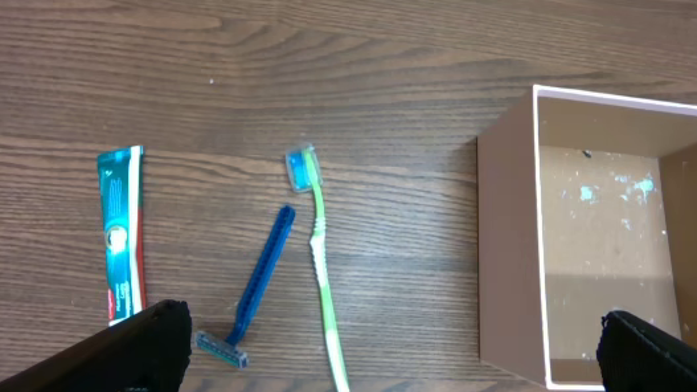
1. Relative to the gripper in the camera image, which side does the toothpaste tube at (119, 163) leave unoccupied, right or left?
right
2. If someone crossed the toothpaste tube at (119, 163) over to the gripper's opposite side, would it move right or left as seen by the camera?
right
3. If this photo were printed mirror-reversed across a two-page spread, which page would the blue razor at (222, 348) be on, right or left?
right
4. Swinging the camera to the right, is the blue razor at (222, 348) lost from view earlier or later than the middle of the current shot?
earlier
